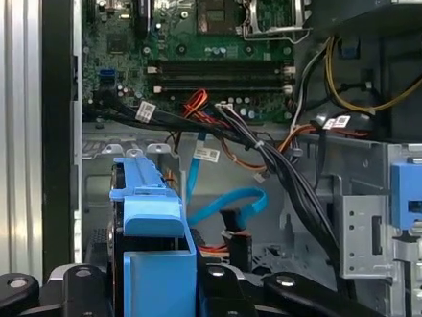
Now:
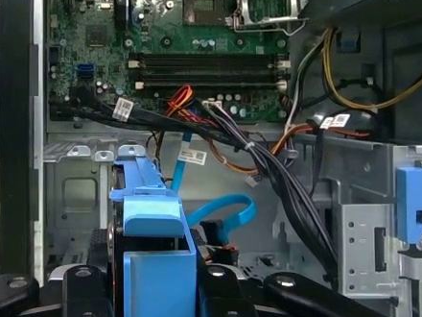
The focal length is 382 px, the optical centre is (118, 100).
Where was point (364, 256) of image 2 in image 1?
[363, 241]
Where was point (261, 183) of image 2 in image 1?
[269, 179]
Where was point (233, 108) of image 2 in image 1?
[243, 110]
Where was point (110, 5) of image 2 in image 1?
[130, 15]
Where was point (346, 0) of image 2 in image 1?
[347, 13]
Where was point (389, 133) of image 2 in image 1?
[386, 133]
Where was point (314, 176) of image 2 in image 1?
[317, 172]
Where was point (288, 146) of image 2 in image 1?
[293, 145]
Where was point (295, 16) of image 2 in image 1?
[300, 26]
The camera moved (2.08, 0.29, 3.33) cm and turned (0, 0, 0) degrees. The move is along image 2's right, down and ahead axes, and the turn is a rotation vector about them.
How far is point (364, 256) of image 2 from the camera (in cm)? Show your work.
Same point in image 1: (363, 241)
Lens distortion: too large to triangulate
Depth by eye ≈ 24.3 cm
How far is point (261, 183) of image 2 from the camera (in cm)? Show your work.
Same point in image 1: (269, 179)
Lens distortion: small
Without the rotation = (269, 179) rotated by (0, 0, 0) degrees = (269, 179)
Shift in x = 269 - 261 = 8 px, too small to triangulate
Depth by eye ≈ 40.3 cm
